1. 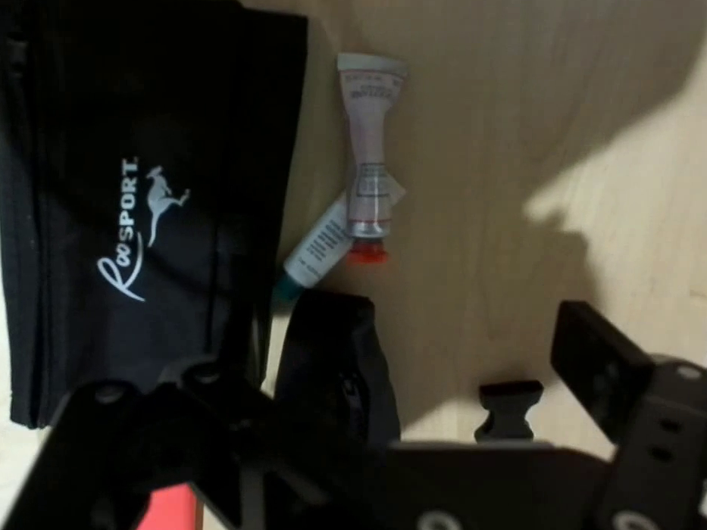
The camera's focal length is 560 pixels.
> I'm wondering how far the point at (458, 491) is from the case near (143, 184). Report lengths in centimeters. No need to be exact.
17 cm
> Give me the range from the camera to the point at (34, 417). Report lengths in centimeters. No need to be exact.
23 cm
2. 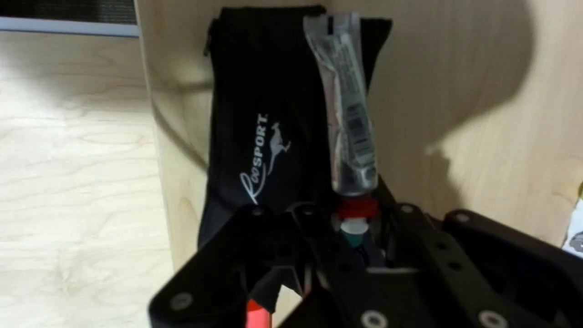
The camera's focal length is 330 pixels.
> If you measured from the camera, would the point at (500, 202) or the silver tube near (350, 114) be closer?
The silver tube near (350, 114)
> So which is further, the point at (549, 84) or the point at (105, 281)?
The point at (105, 281)
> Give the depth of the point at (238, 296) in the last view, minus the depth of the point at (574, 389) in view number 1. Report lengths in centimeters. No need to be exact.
-7 cm
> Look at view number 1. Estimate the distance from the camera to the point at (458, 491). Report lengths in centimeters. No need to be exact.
9 cm
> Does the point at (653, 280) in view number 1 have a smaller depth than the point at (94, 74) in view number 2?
No
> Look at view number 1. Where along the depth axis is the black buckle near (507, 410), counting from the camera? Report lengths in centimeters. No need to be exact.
32 cm
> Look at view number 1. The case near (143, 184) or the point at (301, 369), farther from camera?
The point at (301, 369)
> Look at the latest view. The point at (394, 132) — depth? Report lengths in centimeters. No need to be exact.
26 cm
